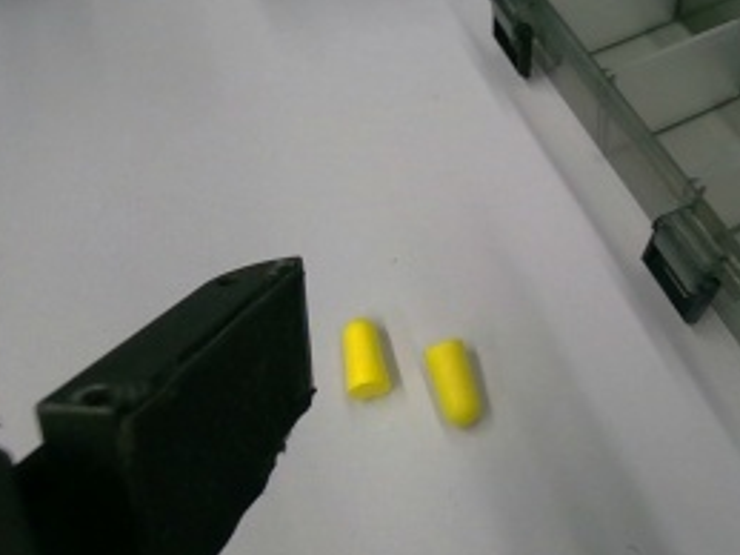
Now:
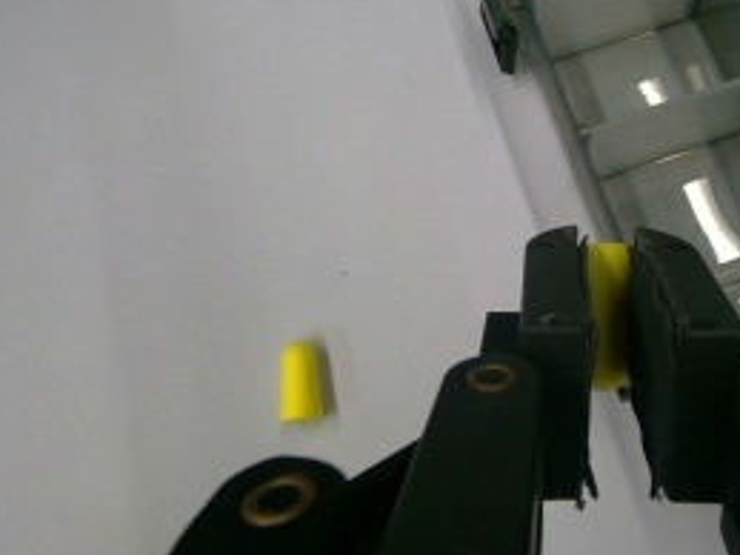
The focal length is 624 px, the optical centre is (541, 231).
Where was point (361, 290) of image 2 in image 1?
[414, 272]
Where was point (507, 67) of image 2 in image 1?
[523, 70]
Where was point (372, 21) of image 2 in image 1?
[397, 59]
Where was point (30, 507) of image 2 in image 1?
hidden
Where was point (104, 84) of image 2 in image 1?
[154, 138]
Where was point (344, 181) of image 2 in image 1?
[386, 184]
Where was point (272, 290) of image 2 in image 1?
[326, 284]
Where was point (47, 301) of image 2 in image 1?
[100, 327]
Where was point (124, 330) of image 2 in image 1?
hidden
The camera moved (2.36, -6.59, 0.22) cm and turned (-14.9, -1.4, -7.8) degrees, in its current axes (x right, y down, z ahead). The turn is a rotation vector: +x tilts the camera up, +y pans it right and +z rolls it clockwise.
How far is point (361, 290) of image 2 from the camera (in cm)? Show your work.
In image 1: (414, 272)
Lens distortion: small
With the camera's turn undone = (414, 272) rotated by (14.9, 1.4, 7.8) degrees = (434, 92)
Shift in y = 92 - 290 = -198 px
Pixels from centre = 92 - 231 = -139 px
Depth = (focal length * move down - pixels from centre * move ahead) / shift = (624 * (-6.59) - (-139) * 0.22) / (-198) = (-4112.16 - (-30.58)) / (-198) = -4081.58 / (-198) = 20.6 cm
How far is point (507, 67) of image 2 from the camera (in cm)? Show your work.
In image 1: (523, 70)
Lens distortion: small
With the camera's turn undone = (523, 70) rotated by (14.9, 1.4, 7.8) degrees = (574, -120)
Shift in y = -120 - 67 = -187 px
Pixels from centre = -120 - 231 = -351 px
Depth = (focal length * move down - pixels from centre * move ahead) / shift = (624 * (-6.59) - (-351) * 0.22) / (-187) = (-4112.16 - (-77.22)) / (-187) = -4034.94 / (-187) = 21.6 cm
